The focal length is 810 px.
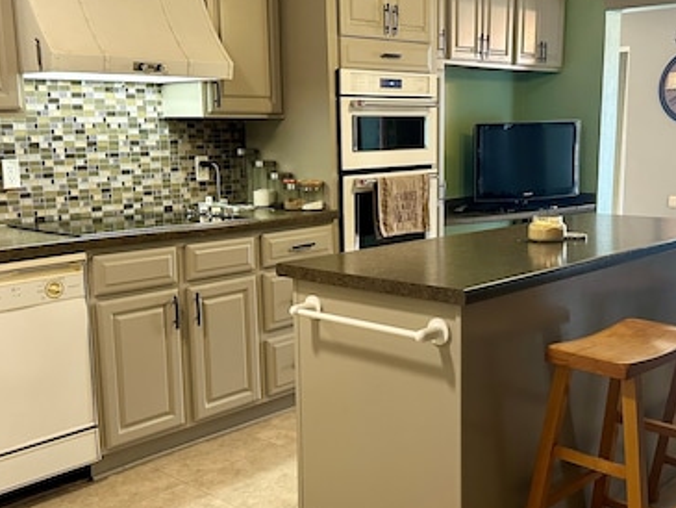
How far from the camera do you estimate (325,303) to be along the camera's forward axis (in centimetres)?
232

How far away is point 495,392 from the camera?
83.4 inches

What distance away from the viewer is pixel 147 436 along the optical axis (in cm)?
331

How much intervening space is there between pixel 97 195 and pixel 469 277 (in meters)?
2.22

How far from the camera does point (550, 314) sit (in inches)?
90.4

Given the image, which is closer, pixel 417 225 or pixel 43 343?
pixel 43 343

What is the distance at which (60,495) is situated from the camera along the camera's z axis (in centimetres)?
307

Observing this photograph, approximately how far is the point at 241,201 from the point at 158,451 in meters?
1.45

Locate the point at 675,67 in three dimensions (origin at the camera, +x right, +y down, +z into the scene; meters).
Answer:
(3.40, -1.87, 8.01)

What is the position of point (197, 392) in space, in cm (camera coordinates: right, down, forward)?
(-59, 59, 345)

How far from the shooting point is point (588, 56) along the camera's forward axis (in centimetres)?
565

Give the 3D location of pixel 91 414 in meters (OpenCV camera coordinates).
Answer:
(-0.93, 0.61, 3.11)

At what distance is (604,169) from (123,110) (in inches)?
135

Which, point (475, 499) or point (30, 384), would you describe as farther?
point (30, 384)

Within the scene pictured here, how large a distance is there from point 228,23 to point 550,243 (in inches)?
78.0

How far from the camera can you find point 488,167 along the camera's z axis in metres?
5.41

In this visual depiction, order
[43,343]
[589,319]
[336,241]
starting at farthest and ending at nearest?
[336,241], [43,343], [589,319]

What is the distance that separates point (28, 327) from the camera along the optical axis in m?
2.90

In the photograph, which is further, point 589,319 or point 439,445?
point 589,319

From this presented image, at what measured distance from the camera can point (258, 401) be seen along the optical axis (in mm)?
3715

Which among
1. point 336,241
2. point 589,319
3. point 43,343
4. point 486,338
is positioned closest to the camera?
point 486,338

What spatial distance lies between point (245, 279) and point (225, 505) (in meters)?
1.03

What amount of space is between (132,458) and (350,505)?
4.28 ft
